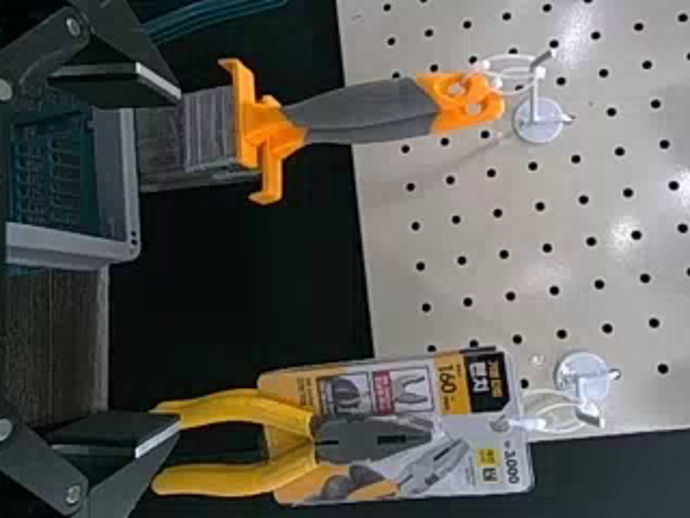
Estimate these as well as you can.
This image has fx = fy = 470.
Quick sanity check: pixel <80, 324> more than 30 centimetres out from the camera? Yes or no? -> Yes
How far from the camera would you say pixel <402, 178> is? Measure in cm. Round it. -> 45 centimetres
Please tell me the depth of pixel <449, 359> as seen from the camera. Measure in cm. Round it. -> 28 centimetres
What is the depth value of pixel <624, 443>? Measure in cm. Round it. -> 38 centimetres
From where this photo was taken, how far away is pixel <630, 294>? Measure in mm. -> 382 millimetres
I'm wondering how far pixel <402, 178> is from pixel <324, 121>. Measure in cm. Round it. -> 14 centimetres
